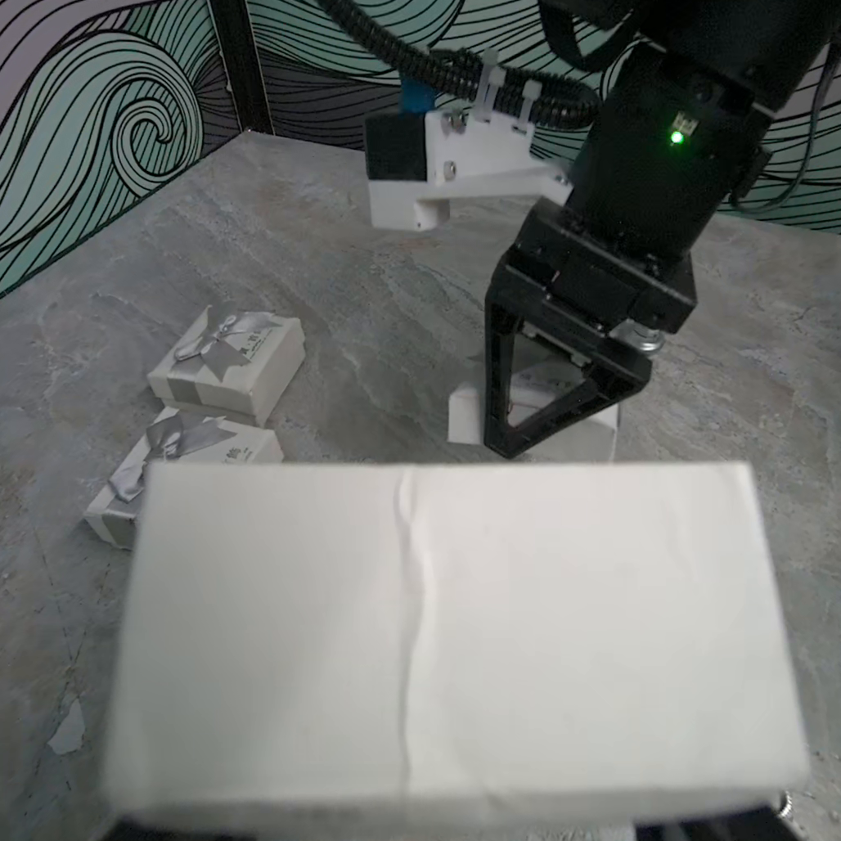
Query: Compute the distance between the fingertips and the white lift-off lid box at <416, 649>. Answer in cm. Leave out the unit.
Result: 4.1
